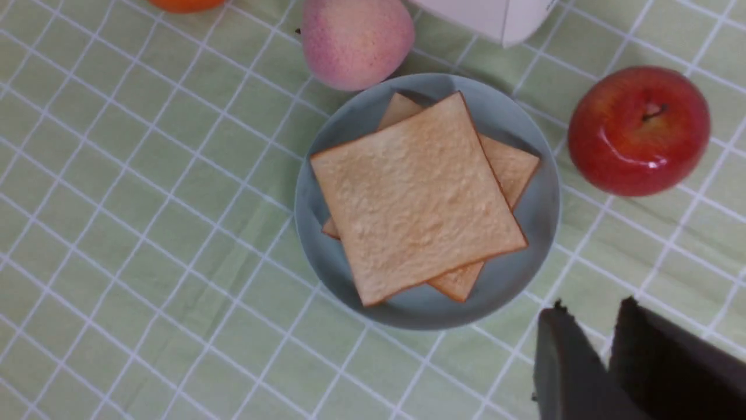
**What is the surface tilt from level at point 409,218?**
approx. 1 degree

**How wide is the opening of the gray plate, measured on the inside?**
approx. 177 millimeters

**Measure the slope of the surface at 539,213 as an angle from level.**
approx. 36 degrees

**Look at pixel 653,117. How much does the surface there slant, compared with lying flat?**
approx. 12 degrees

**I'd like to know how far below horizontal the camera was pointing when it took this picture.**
approx. 75 degrees

